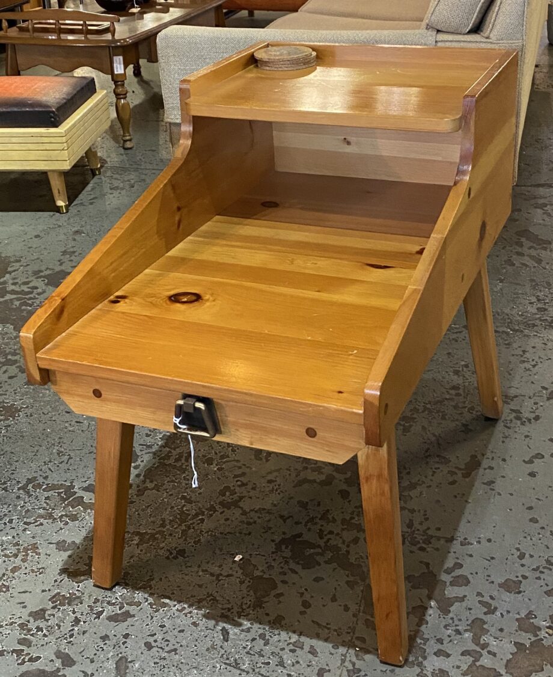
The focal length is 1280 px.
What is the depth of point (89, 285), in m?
1.602
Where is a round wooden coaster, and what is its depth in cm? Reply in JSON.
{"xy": [285, 58], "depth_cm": 181.4}
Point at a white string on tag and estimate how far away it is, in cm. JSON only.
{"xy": [193, 463], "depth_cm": 164.3}
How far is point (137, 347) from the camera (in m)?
1.536
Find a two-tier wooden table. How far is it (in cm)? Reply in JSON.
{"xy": [296, 277], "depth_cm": 167.7}
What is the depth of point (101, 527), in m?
1.720
